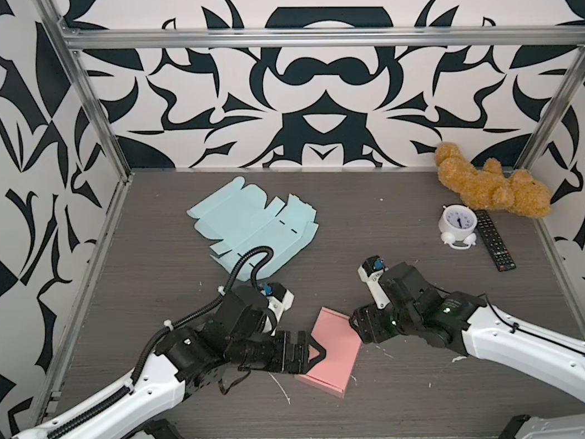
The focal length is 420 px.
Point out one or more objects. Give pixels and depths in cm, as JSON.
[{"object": "brown teddy bear", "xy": [488, 186], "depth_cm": 108.8}, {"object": "white alarm clock", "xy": [458, 222], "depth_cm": 109.0}, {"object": "black remote control", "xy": [503, 259], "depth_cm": 103.8}]
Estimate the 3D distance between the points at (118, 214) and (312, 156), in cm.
57.7
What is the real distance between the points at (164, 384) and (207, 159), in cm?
83.2
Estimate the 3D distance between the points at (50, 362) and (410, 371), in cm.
78.2
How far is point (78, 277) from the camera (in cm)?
105.6
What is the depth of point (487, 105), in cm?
113.1
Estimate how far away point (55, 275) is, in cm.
95.8
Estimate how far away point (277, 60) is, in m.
1.028
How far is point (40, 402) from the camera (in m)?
0.871
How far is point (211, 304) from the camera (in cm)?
62.0
